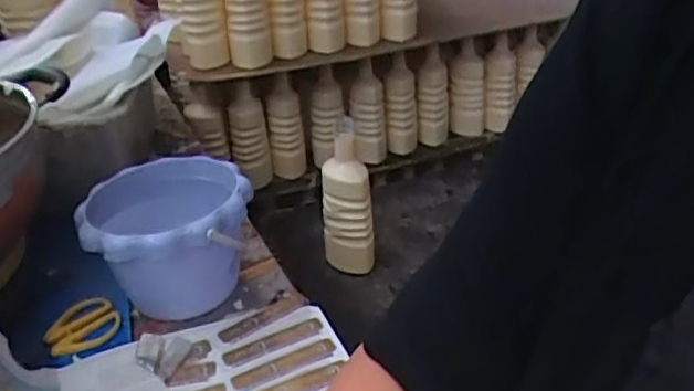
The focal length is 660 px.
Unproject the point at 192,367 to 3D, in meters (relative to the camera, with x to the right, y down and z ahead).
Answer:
(-0.134, 0.150, 0.578)

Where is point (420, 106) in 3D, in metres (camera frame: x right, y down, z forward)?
(0.168, -0.204, 1.518)

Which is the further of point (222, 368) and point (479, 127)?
point (479, 127)

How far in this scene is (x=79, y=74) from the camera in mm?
1062

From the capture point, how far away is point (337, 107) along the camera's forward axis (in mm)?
1546

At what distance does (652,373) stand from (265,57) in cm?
140.2

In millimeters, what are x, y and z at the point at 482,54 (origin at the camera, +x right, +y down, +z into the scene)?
(308, -320, 1507)

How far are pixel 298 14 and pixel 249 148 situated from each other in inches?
12.27

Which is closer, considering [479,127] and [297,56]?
[297,56]

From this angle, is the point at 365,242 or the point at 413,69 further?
the point at 413,69

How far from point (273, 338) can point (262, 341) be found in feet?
0.034

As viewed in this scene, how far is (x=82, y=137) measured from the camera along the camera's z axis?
698 millimetres

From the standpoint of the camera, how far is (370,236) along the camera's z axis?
3.599ft

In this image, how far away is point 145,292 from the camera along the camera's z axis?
0.606 metres

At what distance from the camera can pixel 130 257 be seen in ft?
1.818

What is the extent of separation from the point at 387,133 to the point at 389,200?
25.4 centimetres

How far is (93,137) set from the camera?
701mm

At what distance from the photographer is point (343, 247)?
112.1 centimetres

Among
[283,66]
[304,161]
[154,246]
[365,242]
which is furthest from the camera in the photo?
[304,161]

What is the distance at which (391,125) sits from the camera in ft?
5.064

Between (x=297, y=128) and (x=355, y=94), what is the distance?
174 millimetres

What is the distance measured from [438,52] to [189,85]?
552 mm

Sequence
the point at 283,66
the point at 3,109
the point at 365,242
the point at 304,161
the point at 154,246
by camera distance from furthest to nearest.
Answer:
the point at 304,161
the point at 283,66
the point at 365,242
the point at 3,109
the point at 154,246
